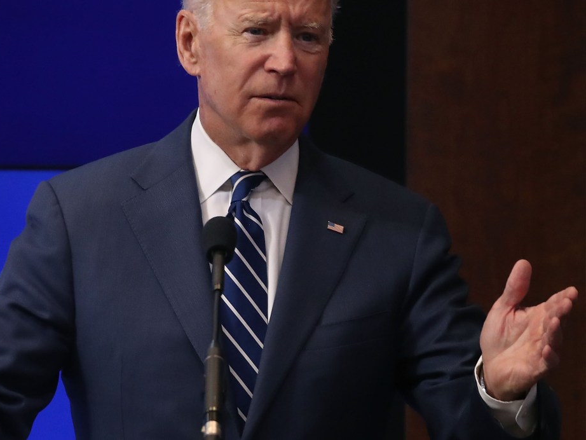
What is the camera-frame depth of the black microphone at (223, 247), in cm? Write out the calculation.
Opposite edges: (221, 216), (221, 291)
Physical size across the line of sight ~ 8.0 cm
Size in the image = 291 - 216 = 75 px
Focal length ~ 7850 px
Depth = focal length * physical size / size in the image = 7850 * 8.0 / 75 = 837.3 cm
